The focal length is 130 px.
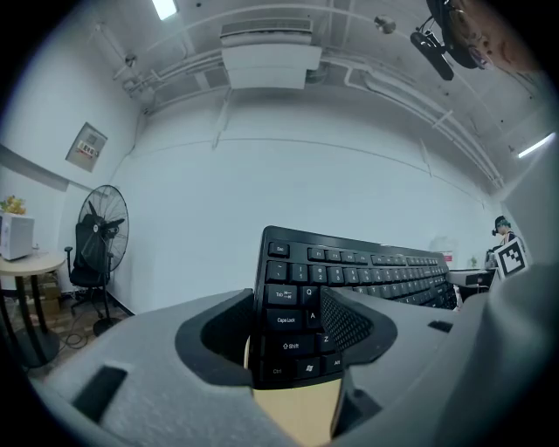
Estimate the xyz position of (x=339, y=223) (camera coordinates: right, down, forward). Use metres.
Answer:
(0.457, 0.001, 0.987)

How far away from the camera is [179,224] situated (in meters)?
1.012

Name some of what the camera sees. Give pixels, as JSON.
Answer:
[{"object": "keyboard", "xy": [349, 266]}]

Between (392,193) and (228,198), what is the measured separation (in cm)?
150.3

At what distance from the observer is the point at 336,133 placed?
1146mm

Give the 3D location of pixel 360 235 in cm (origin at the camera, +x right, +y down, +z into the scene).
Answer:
(63.7, 9.9, 96.7)

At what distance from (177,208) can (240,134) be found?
95.3 centimetres

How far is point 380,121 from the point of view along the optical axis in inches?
46.90

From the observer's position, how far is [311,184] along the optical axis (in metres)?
1.046

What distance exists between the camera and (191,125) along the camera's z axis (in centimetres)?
121.2

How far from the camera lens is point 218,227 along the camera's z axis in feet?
3.278

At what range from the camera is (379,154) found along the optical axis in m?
1.102

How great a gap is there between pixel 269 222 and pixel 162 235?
103.6 centimetres

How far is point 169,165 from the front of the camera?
1126 millimetres

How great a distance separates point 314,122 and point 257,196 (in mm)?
1022
